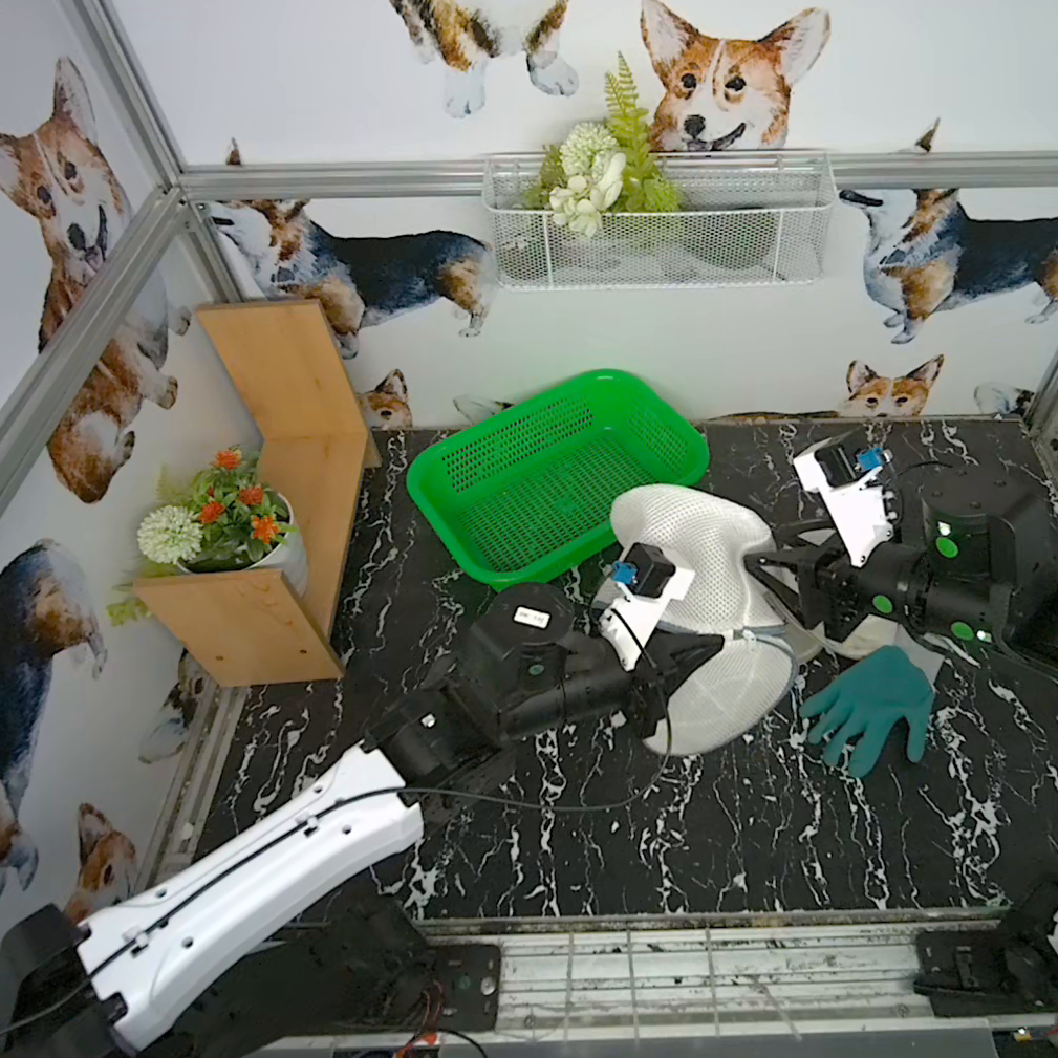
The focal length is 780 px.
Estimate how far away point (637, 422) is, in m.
1.187
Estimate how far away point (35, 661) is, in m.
0.717
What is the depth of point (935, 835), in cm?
84.6
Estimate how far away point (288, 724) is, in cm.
93.2
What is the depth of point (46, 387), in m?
0.700
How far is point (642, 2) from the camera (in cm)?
82.7
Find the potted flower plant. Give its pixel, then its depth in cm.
(228, 518), 84.0 cm
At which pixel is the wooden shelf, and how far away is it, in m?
(245, 627), 0.853 m
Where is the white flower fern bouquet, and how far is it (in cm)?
(592, 174), 81.0 cm
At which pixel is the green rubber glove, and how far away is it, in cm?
(885, 686), 94.5 cm
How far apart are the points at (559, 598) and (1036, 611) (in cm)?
31.5
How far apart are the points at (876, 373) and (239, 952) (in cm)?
107.9
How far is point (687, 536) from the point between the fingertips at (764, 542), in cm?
6.8
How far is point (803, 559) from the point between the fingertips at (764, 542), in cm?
9.0
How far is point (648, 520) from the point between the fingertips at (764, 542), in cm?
10.1
